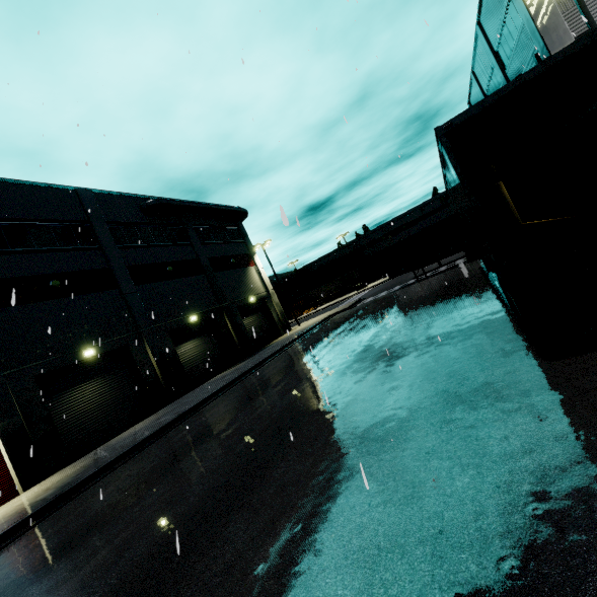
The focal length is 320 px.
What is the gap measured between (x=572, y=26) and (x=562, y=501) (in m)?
22.3

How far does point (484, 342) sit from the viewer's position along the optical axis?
7.11 metres

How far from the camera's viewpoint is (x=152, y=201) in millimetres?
24289

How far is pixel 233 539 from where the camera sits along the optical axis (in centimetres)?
426

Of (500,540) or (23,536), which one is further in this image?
(23,536)

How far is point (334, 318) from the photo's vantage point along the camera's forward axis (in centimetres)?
2840

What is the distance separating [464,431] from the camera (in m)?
4.33

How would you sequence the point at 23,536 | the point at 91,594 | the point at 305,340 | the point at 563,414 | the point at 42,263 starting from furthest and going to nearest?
1. the point at 305,340
2. the point at 42,263
3. the point at 23,536
4. the point at 91,594
5. the point at 563,414

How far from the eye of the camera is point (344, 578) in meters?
2.98

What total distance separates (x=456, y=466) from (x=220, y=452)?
5.81 m

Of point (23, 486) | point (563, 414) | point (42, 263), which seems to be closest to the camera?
point (563, 414)

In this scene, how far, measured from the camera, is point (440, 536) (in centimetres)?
296

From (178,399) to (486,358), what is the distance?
18.2m

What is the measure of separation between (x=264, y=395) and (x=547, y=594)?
10050mm

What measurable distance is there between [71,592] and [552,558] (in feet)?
20.5

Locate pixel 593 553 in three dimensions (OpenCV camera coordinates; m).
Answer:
(2.05, 1.78, 2.30)

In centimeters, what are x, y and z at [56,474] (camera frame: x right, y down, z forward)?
(-1032, 751, 1360)

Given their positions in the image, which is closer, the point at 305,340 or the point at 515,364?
the point at 515,364

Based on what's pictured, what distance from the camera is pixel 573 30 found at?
15.7 m

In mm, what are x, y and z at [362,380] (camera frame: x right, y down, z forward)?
(1622, 2095, 8321)

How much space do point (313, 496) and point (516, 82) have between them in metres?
6.45

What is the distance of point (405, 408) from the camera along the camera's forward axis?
18.7ft

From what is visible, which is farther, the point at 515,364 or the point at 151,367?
the point at 151,367
